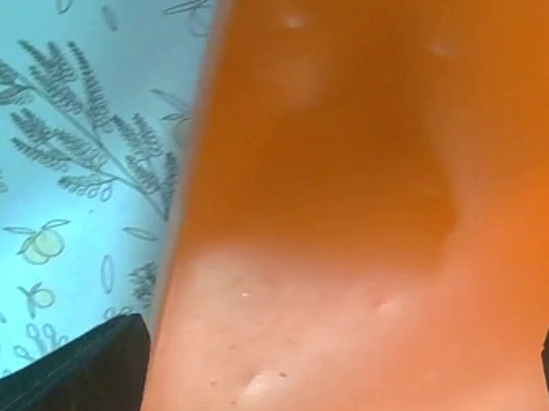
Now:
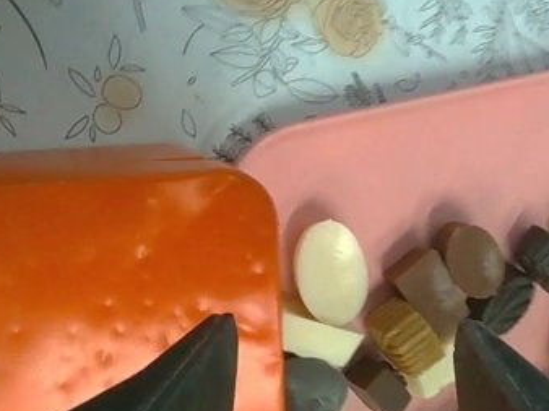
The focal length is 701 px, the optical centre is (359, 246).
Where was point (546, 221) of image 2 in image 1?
out of view
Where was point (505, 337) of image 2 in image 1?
out of view
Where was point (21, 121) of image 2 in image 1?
out of view
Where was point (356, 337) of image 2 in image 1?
out of view
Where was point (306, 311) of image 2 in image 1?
out of view
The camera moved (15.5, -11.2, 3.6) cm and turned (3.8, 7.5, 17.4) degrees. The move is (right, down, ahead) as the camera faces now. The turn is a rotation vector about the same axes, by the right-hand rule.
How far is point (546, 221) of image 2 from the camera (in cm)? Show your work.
Match in image 1: out of view, so can't triangulate
Estimated depth ~ 32.2 cm
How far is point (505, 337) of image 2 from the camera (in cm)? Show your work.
Match in image 1: out of view, so can't triangulate
Estimated depth ~ 32.3 cm
